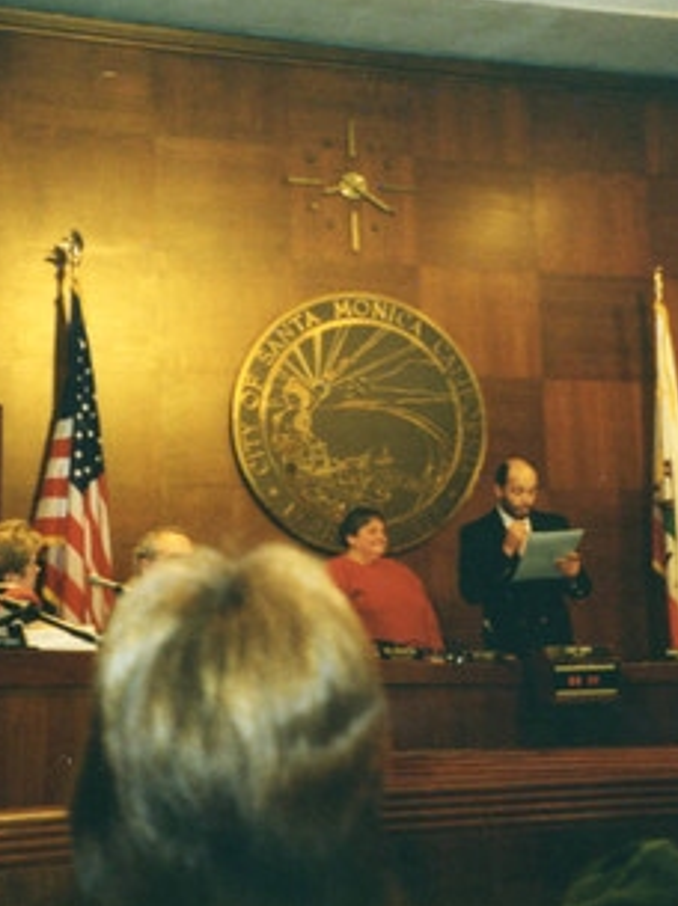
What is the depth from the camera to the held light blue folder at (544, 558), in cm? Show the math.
Edges: (513, 580), (583, 530)
Physical size across the view ≈ 29.3 cm
Size in pixels = sqrt((583 - 513)^2 + (580 - 530)^2) = 86 px
Focal length ≈ 1360 px
Depth = focal length * physical size / size in pixels = 1360 * 29.3 / 86 = 463.3 cm
